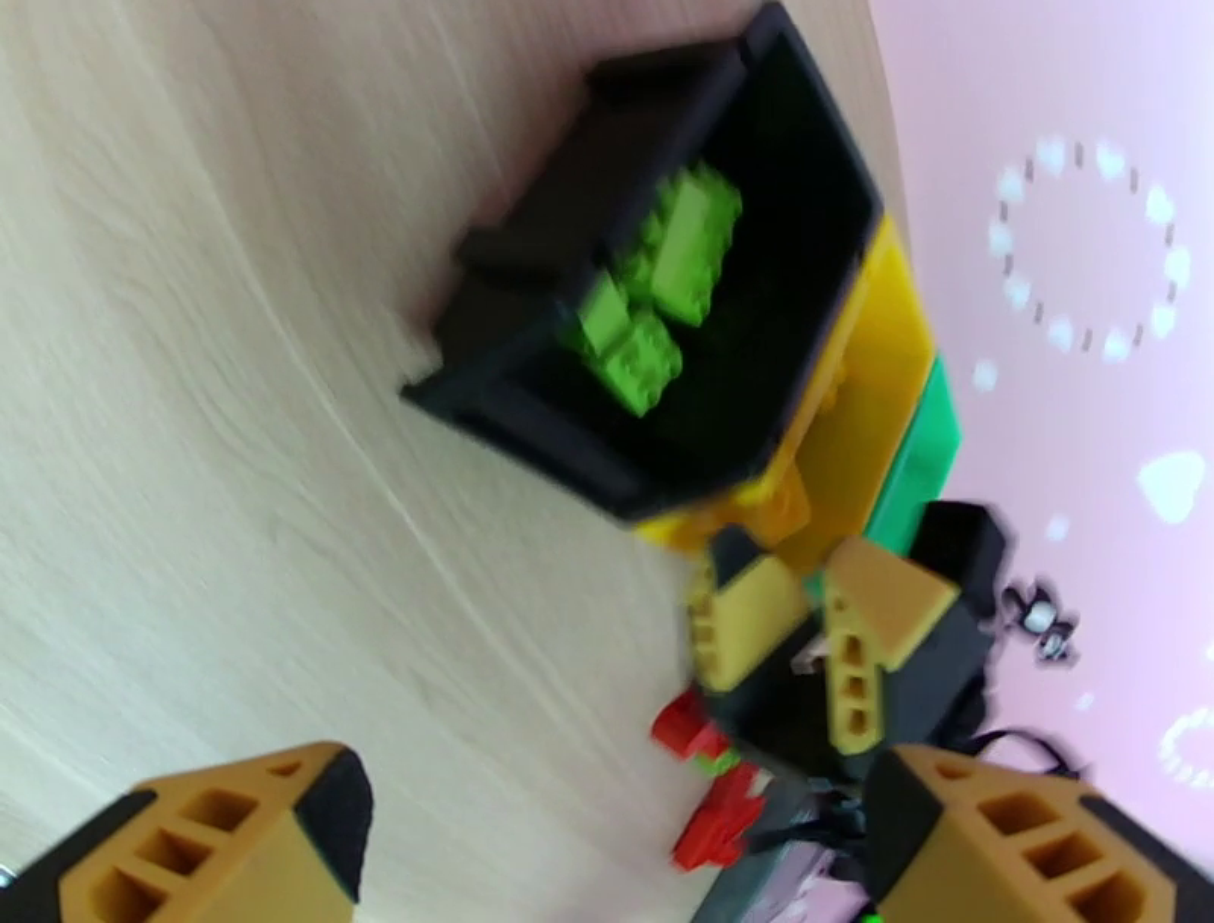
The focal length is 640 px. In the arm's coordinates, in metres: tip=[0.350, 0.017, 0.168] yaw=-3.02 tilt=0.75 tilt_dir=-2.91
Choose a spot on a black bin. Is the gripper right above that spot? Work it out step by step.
Black bin: pixel (762, 327)
Going straight down, the gripper lands at: (295, 476)
Offset right in the picture ≈ 0.178 m
Offset up in the picture ≈ 0.035 m
Picture right, in the arm's axes = (cos(yaw), sin(yaw)) = (cos(-3.02), sin(-3.02)) = (-0.993, -0.121)
Picture up, in the arm's axes = (-sin(yaw), cos(yaw)) = (0.121, -0.993)
Move = offset right × picture right + offset up × picture up = 0.178 × (-0.993, -0.121) + 0.035 × (0.121, -0.993) = (-0.173, -0.056) m
Goal = tip + move = (0.350, 0.017) + (-0.173, -0.056) = (0.177, -0.039) m
Distance to move = √((-0.173)² + (-0.056)²) = 0.182 m
Lined up (within 0.02 m)? 0.182 ≥ 0.02, so no
